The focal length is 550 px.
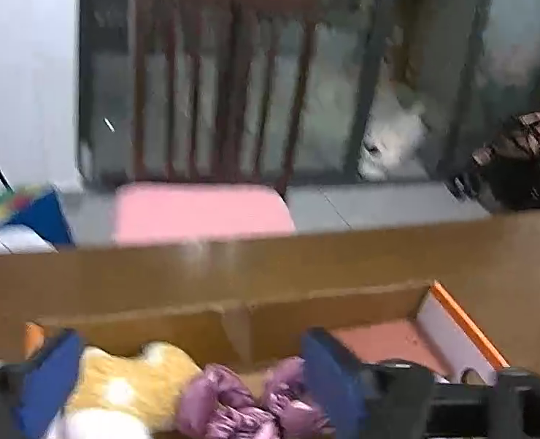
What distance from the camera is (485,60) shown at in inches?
93.44

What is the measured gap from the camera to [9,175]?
178.4 centimetres

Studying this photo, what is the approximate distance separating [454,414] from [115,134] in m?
2.007

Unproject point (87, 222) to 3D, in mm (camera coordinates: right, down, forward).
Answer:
(-631, 11, 1819)

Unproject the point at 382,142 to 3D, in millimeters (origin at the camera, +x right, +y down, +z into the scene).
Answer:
(538, -363, 2549)

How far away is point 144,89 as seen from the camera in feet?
3.628

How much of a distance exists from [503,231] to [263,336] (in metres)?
0.439

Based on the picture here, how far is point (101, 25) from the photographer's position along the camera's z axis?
1.742 metres

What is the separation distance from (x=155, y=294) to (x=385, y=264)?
259mm

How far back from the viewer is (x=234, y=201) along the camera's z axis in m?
1.188

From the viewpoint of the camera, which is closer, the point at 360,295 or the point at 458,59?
the point at 360,295

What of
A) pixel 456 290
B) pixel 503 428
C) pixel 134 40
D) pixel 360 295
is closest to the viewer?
pixel 503 428

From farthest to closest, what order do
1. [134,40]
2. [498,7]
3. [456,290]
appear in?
[498,7] → [134,40] → [456,290]

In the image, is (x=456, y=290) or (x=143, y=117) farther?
(x=143, y=117)

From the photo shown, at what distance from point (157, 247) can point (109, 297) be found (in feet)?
0.313

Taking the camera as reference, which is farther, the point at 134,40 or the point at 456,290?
the point at 134,40

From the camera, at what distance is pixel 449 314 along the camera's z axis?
438 mm

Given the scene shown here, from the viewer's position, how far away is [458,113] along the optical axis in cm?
247.8

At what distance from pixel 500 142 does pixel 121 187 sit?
1.627m

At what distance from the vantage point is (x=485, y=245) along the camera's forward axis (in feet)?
2.206

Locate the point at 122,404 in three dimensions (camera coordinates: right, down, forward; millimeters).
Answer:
(-91, 118, 323)

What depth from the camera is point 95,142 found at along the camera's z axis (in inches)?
77.06

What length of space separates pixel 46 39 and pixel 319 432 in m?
1.608
